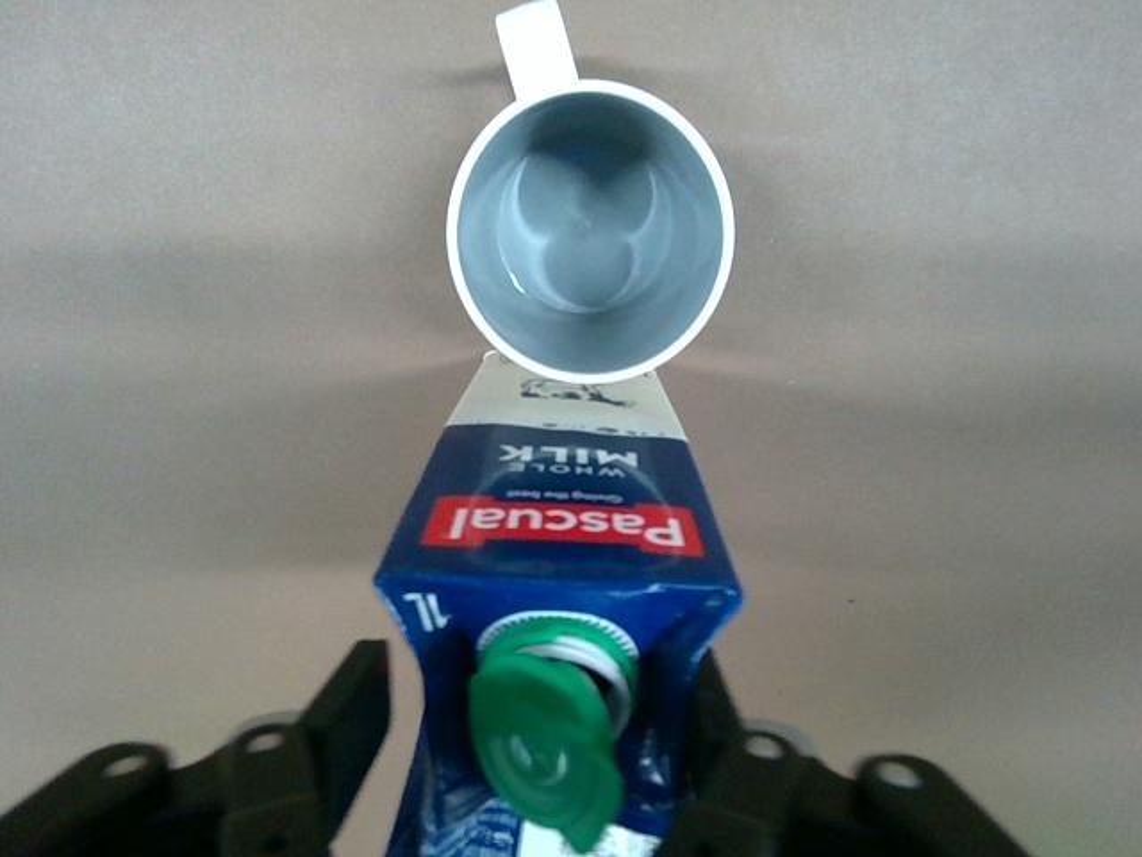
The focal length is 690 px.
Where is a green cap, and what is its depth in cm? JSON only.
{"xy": [541, 722], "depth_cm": 12.0}
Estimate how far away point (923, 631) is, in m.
0.349
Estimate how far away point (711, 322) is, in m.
0.297
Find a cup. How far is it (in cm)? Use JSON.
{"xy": [593, 209], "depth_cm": 27.9}
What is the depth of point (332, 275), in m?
0.292
